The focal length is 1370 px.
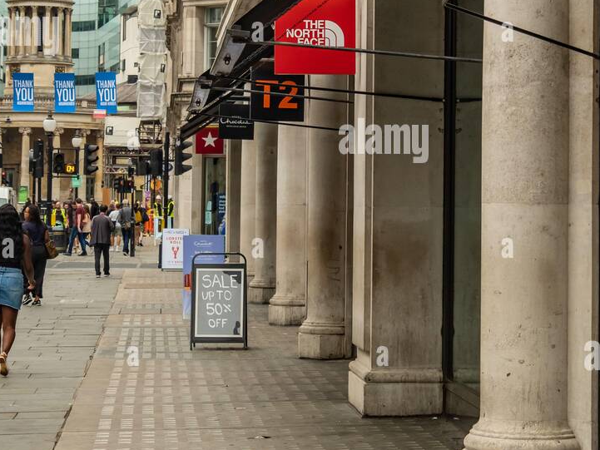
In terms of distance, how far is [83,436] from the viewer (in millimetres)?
11236

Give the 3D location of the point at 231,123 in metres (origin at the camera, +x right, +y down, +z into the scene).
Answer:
(-1.27, -1.90, 25.73)

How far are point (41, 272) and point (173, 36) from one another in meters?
36.8

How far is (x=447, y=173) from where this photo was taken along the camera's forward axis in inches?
508

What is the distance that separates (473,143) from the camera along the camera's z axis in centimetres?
1242

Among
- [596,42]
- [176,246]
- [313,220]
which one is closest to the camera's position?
[596,42]

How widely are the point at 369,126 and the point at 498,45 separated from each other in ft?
13.9

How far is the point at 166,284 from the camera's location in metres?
33.3

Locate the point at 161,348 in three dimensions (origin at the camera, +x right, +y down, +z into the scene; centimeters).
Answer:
(-184, 164, 1855)

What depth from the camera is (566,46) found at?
8.37 metres

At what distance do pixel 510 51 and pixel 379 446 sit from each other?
3.73 meters

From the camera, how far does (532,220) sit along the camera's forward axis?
8633 mm

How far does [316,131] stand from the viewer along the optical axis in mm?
17630

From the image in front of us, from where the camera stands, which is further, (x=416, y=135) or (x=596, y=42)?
(x=416, y=135)

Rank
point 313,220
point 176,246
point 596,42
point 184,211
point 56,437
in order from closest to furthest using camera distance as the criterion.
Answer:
point 596,42, point 56,437, point 313,220, point 176,246, point 184,211

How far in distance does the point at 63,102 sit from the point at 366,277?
48.6 meters

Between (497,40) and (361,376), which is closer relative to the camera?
(497,40)

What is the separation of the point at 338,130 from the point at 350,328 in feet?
8.38

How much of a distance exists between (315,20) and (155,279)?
21286mm

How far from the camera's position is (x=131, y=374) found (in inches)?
611

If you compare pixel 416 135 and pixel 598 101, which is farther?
pixel 416 135

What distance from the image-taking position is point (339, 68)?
14.4 m

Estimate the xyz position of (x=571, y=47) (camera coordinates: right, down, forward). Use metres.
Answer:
(1.67, -1.09, 8.33)
